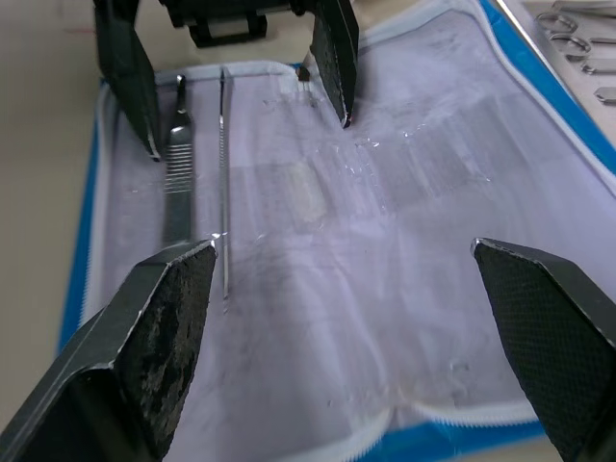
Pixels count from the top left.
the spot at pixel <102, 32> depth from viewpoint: 13.9 centimeters.
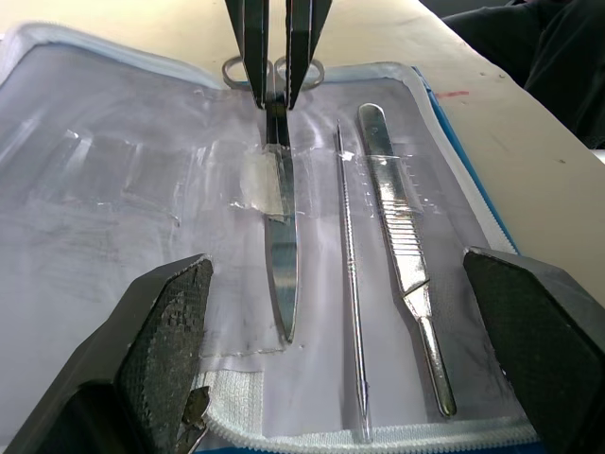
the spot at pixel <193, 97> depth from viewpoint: 16.1 centimeters.
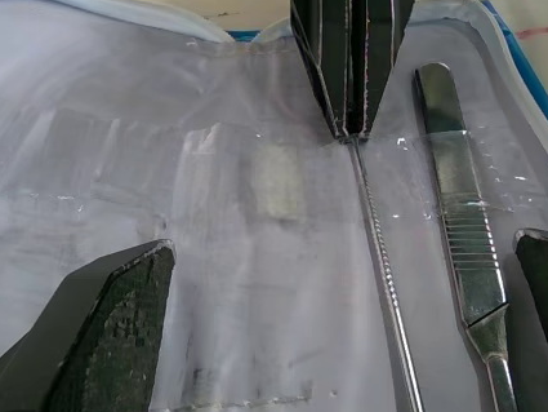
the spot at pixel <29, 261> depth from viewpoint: 10.9 centimeters.
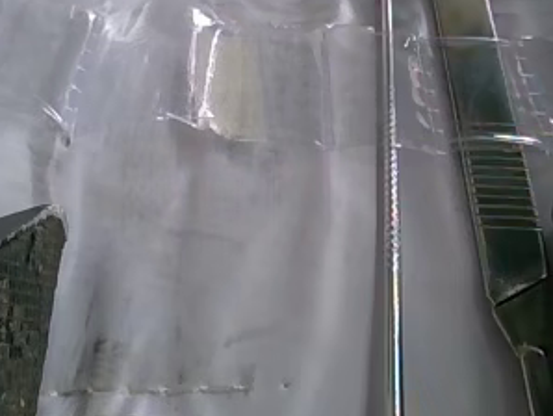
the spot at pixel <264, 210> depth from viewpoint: 10.6 centimeters.
